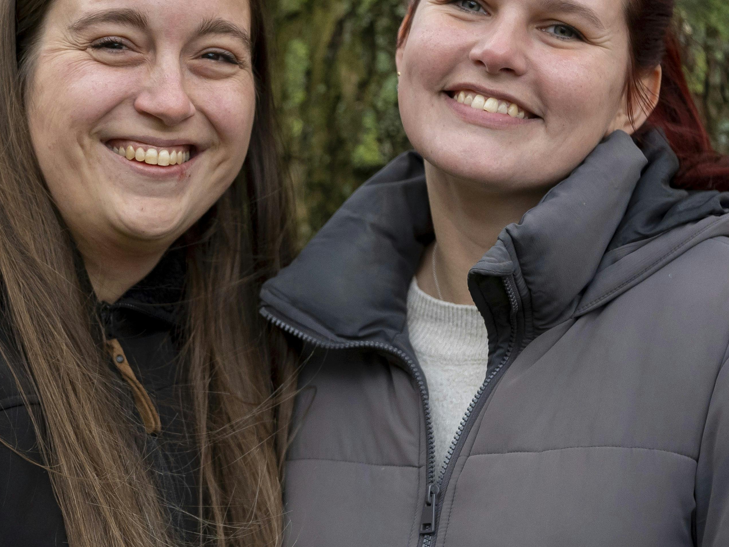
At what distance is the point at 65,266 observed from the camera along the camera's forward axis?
7.59 ft

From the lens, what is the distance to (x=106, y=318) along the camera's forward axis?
2.42 meters

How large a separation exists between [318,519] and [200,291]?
44cm

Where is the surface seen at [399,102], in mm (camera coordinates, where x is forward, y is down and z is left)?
(2511, -267, -53)

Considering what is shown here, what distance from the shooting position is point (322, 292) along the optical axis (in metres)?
2.50

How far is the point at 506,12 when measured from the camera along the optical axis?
2.34 meters

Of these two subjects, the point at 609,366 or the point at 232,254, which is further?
the point at 232,254

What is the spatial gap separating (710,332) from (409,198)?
68 centimetres

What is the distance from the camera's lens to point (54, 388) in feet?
7.21

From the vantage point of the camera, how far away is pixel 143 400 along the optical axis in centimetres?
236

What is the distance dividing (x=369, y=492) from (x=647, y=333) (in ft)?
1.52

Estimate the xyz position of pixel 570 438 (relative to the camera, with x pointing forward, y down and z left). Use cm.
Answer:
(215, 22, -27)

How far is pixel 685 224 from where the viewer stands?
7.52 feet

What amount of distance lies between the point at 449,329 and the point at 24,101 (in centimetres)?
73

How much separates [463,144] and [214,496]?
0.63m

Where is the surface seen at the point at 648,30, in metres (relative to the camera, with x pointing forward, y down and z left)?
(2.42, -0.36, -0.42)

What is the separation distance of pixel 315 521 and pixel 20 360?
1.64 feet

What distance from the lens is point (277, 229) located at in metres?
2.76

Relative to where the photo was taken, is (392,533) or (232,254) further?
(232,254)

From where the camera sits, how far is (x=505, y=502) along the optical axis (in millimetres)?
2164
